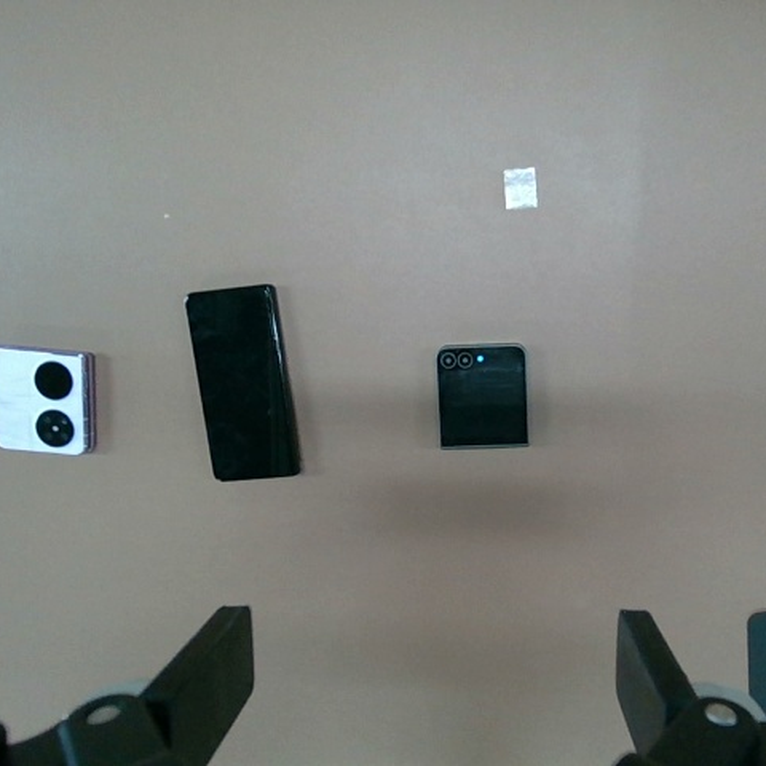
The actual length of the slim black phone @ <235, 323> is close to 6.1in.
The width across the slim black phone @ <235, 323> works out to 3.0in.
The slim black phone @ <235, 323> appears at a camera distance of 19.4in.
